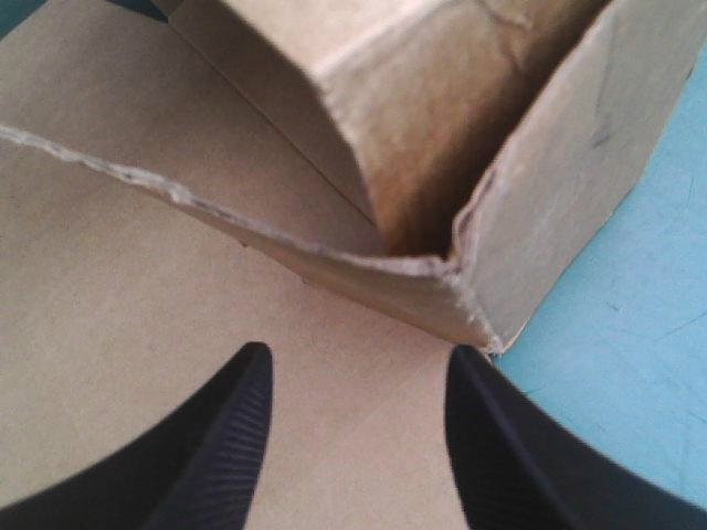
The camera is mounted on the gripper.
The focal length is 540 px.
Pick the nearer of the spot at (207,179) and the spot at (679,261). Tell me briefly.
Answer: Looks like the spot at (679,261).
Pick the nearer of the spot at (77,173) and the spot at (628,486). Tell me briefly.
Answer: Looks like the spot at (628,486).
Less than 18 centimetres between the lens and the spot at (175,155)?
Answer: no
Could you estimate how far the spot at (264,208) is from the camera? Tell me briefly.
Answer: Looks like 28.5 centimetres.
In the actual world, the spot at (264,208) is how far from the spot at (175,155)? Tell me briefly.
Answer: About 6.6 centimetres apart.
